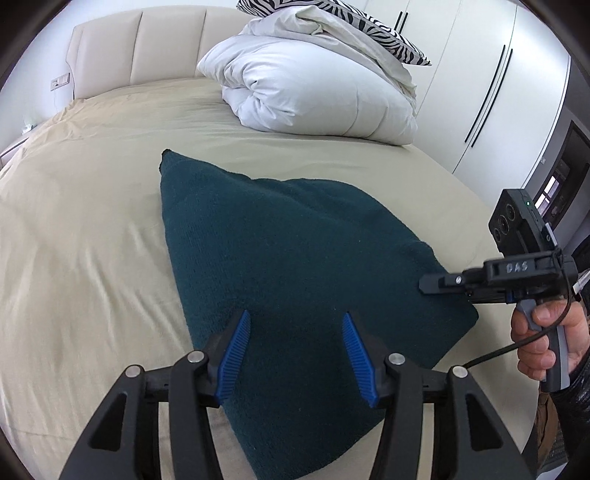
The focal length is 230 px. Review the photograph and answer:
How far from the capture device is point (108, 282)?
134mm

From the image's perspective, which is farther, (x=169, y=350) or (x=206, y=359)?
(x=169, y=350)

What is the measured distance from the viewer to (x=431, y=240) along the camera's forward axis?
317 millimetres

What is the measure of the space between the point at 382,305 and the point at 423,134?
1.734 metres

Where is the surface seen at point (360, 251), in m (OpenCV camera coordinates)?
(0.061, -0.002, 0.203)

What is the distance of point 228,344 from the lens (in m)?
0.084

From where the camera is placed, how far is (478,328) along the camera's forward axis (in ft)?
0.714

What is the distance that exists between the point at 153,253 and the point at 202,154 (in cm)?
21.0

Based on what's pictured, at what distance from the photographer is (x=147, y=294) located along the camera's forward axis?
142 millimetres

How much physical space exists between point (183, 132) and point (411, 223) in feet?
1.497

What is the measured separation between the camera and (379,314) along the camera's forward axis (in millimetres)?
169

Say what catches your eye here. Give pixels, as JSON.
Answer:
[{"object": "beige bed sheet", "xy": [85, 236]}, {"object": "dark teal knit garment", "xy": [280, 266]}]

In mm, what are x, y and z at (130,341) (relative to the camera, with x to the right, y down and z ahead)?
(-114, 60, 114)

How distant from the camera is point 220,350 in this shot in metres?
0.078

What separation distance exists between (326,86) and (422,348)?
0.478 metres

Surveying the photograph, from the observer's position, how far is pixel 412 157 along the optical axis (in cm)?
64.9

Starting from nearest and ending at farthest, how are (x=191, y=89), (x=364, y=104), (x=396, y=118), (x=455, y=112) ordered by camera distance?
(x=364, y=104), (x=396, y=118), (x=191, y=89), (x=455, y=112)

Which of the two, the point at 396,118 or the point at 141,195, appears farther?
the point at 396,118
